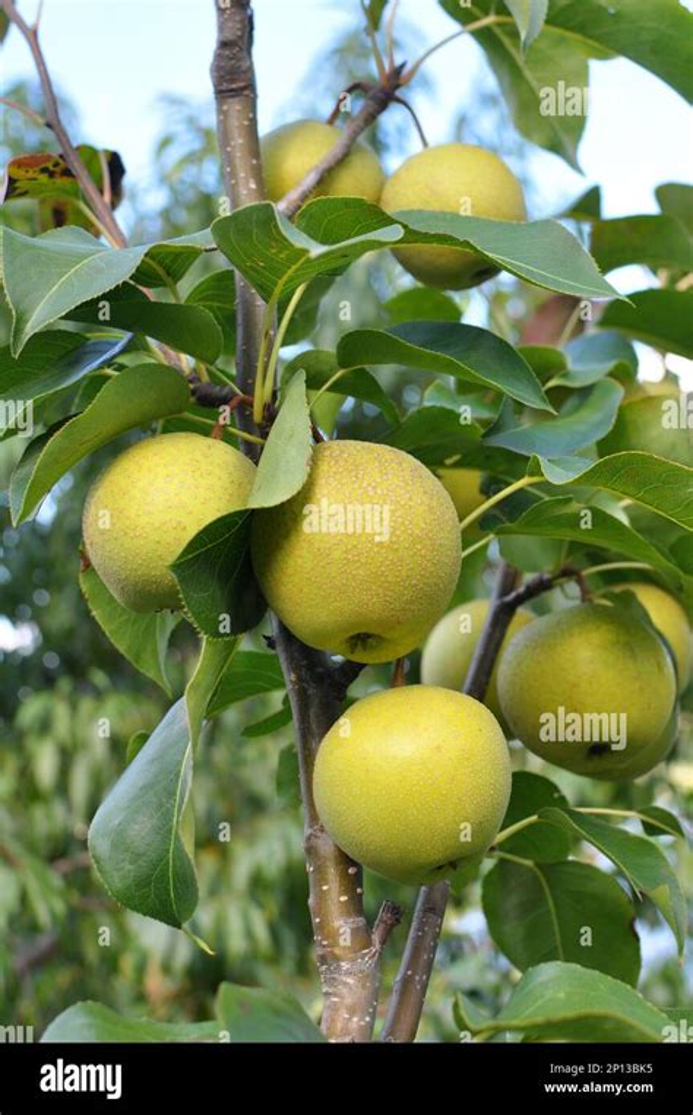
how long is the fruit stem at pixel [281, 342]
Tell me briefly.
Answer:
Looks like 4.9 cm.
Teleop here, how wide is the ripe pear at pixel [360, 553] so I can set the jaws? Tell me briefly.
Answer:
roughly 7.6 cm
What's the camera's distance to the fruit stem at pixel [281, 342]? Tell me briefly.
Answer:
Around 79.4 cm.
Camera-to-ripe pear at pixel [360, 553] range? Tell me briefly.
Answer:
Its depth is about 67.9 cm.
